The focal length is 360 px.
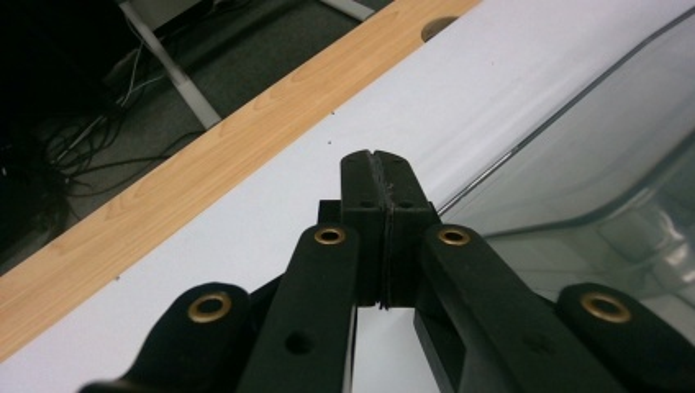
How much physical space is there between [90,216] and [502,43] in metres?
0.386

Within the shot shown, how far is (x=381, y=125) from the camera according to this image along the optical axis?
0.272 m

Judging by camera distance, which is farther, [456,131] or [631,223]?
[456,131]

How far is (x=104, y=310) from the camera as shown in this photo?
23.7 cm

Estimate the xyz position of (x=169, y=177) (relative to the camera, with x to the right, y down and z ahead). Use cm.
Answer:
(-16.0, -1.7, 32.0)

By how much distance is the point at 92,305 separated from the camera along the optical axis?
0.241 meters

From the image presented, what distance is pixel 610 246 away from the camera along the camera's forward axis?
0.621 feet

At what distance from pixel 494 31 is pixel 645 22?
10.9 centimetres

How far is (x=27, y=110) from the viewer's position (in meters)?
1.350

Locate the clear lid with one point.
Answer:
(592, 164)

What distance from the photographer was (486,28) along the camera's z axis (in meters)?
0.307

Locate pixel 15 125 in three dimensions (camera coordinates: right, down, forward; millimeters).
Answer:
(-1338, -289, 1424)

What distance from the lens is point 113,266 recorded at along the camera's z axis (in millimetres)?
280

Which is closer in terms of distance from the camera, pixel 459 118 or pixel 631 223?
pixel 631 223

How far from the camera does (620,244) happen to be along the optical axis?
0.188 meters

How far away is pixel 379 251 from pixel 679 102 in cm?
26.1

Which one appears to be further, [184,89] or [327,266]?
[184,89]

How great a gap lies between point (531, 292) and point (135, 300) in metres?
0.253
